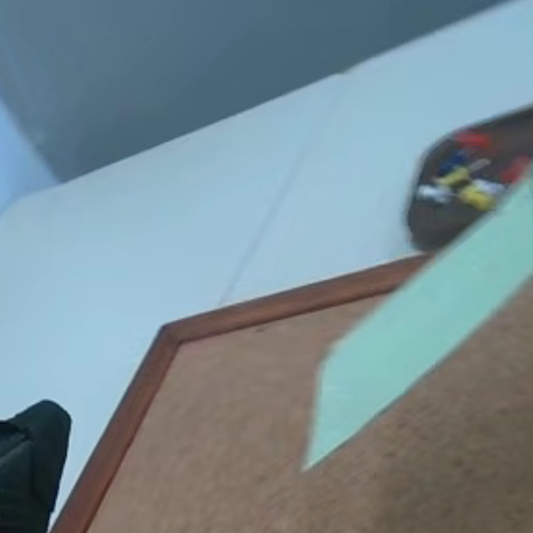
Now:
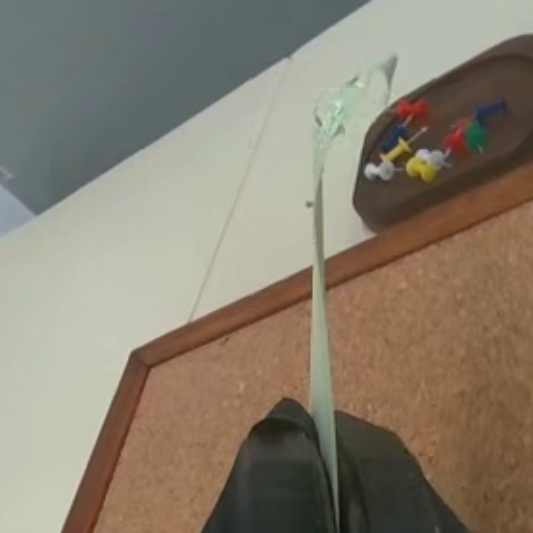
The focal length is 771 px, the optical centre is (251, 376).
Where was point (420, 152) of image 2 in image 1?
[478, 182]
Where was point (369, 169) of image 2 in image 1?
[424, 190]
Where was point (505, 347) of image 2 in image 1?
out of view
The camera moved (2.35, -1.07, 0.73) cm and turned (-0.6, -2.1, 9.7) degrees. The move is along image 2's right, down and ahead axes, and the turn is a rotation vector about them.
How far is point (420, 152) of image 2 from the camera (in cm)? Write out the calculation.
Same point in image 1: (478, 182)
Lens distortion: small
With the camera's turn undone = (478, 182) rotated by (0.6, 2.1, -9.7) degrees = (472, 133)
Parallax in x = 472 - 420 = 52 px
Pixels from centre = 472 - 251 = 221 px
Depth = (focal length * move right - pixels from centre * move ahead) / parallax = (771 * 2.35 - 221 * 0.73) / 52 = (1811.85 - 161.33) / 52 = 1650.52 / 52 = 31.7 cm
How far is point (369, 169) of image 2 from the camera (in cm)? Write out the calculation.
Same point in image 1: (424, 190)
Lens distortion: small
With the camera's turn undone = (424, 190) rotated by (0.6, 2.1, -9.7) degrees = (419, 151)
Parallax in x = 419 - 369 = 50 px
Pixels from centre = 419 - 251 = 168 px
Depth = (focal length * move right - pixels from centre * move ahead) / parallax = (771 * 2.35 - 168 * 0.73) / 50 = (1811.85 - 122.64) / 50 = 1689.21 / 50 = 33.8 cm
